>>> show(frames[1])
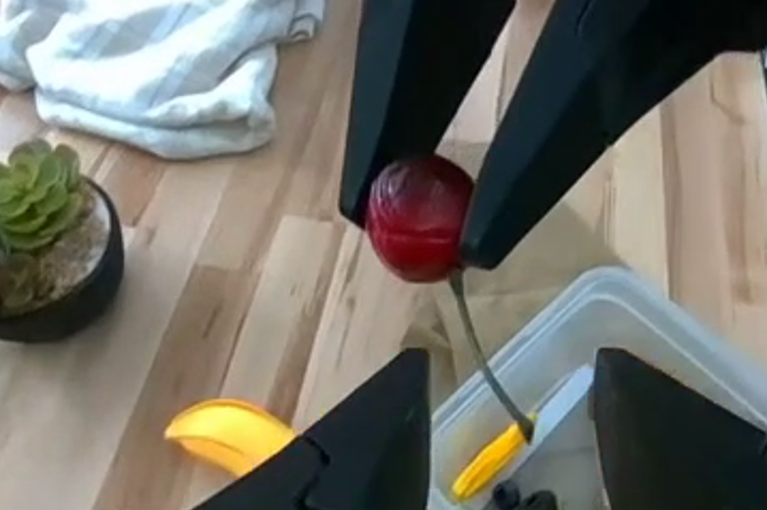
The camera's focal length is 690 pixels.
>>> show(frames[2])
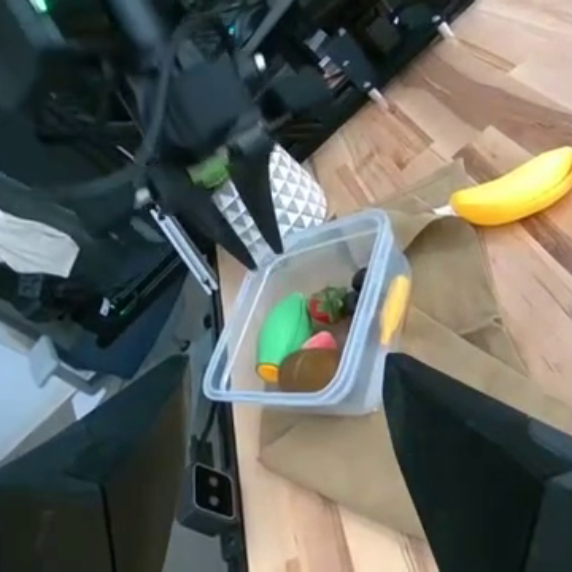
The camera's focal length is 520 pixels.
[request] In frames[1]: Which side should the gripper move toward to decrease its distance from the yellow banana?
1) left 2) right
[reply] 1) left
